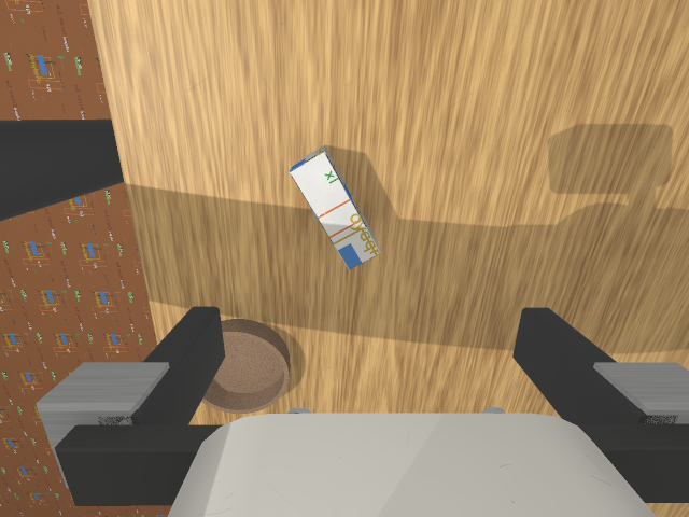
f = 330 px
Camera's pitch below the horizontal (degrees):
67
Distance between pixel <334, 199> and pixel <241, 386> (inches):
8.7
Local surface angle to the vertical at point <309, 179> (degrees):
90
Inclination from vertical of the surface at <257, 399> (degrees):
4
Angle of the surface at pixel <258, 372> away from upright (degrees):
90
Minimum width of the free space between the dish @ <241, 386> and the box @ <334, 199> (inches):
4.1
